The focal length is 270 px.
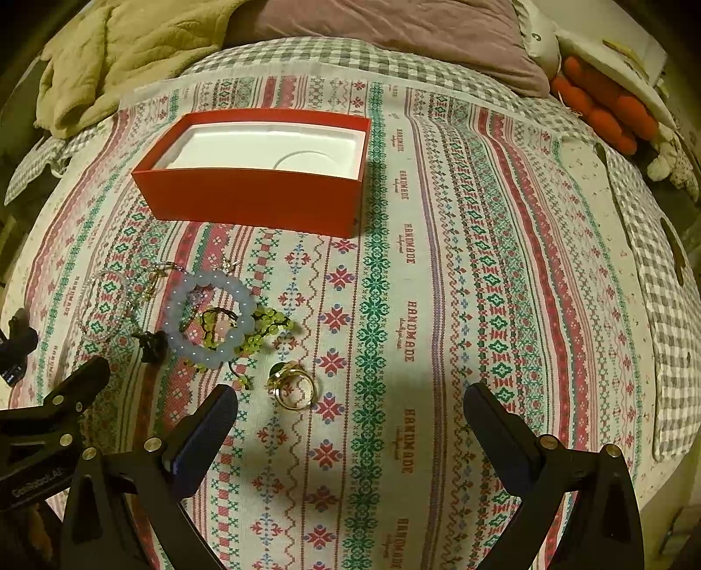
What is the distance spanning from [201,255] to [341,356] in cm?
12.8

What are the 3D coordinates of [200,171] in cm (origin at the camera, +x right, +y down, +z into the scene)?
(-9.9, -8.9, 14.0)

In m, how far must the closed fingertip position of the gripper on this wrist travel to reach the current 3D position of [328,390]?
0.03

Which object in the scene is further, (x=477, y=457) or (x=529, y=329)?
(x=529, y=329)

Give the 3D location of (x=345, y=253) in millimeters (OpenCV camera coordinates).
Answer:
(-4, -39, 188)

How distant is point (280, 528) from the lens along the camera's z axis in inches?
4.47

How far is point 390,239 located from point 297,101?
26.6 centimetres

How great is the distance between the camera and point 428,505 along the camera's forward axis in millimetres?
127

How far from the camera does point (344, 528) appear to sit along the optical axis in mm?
119

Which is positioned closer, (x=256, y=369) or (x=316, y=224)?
(x=256, y=369)

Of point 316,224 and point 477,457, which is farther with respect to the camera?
point 316,224

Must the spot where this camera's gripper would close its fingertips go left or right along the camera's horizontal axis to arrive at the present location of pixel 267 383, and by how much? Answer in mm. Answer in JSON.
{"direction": "left", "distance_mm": 52}

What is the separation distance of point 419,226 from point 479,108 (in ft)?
0.89

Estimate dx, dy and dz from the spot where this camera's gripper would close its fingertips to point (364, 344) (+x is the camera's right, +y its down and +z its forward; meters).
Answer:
(0.007, -0.014, 0.039)

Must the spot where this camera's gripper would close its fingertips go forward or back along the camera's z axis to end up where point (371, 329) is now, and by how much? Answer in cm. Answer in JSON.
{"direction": "forward", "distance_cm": 4.2}

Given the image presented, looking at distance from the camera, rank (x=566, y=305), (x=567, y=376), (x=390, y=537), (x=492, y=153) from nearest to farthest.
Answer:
(x=390, y=537) → (x=567, y=376) → (x=566, y=305) → (x=492, y=153)

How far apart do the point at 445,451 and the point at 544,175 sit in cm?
36.4

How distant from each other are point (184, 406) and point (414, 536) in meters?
0.16

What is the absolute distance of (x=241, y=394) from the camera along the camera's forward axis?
0.14m

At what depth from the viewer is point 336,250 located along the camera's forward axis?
7.43 inches

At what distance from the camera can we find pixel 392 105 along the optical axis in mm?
290

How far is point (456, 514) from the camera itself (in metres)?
0.12

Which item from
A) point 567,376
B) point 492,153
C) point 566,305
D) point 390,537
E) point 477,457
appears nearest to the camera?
point 390,537

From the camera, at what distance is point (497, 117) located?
0.29m

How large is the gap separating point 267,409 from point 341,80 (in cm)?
39.1

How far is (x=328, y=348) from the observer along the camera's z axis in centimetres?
16.5

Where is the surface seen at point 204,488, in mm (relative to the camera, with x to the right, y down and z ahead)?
(-88, 108, 117)
